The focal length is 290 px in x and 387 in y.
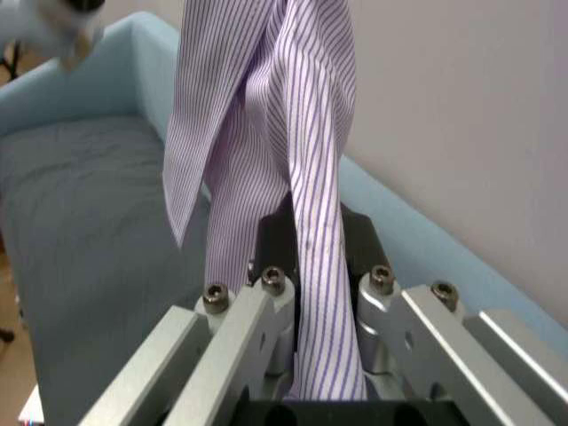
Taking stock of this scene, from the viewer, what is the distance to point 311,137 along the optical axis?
11.5cm

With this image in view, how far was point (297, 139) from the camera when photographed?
0.117 meters

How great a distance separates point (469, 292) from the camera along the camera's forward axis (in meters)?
0.546

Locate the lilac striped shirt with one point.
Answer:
[302,178]

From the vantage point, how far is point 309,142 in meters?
0.115

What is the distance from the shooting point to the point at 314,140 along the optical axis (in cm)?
11.5
